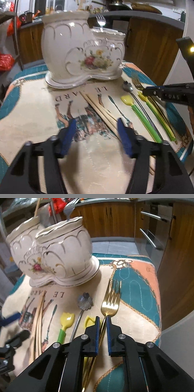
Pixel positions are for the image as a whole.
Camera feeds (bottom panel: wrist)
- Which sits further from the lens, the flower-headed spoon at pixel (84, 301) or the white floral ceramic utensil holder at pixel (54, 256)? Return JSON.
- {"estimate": "flower-headed spoon"}
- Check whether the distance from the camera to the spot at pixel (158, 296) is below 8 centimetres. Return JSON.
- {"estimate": false}
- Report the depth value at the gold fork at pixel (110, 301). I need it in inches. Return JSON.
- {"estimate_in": 5.8}
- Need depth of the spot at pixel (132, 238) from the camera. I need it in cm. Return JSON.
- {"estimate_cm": 124.6}
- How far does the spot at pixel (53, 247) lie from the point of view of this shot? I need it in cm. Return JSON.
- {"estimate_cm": 10.0}
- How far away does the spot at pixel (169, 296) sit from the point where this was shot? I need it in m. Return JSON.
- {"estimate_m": 0.376}
